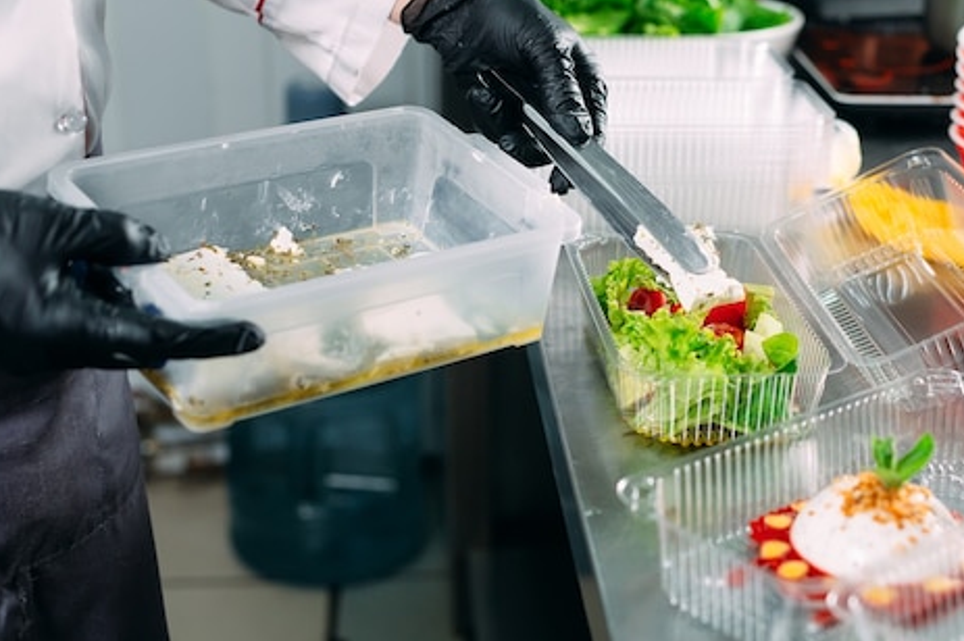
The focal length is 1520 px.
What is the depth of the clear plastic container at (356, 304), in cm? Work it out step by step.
Endpoints: (47, 188), (575, 228)
Real span ≈ 38.9 cm
Span in the image = √((575 - 47)² + (228 - 188)²) = 530 px
Depth = focal length · real span / span in the image = 1520 · 38.9 / 530 = 111.6 cm
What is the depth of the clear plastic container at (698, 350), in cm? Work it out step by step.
Endpoints: (699, 229), (762, 431)
Real span ≈ 15.4 cm
Span in the image = √((762 - 699)² + (431 - 229)²) = 212 px
Depth = focal length · real span / span in the image = 1520 · 15.4 / 212 = 110.4 cm
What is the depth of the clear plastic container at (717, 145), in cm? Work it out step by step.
Endpoints: (602, 145), (859, 141)
Real span ≈ 24.3 cm
Span in the image = √((859 - 602)² + (145 - 141)²) = 257 px
Depth = focal length · real span / span in the image = 1520 · 24.3 / 257 = 143.7 cm
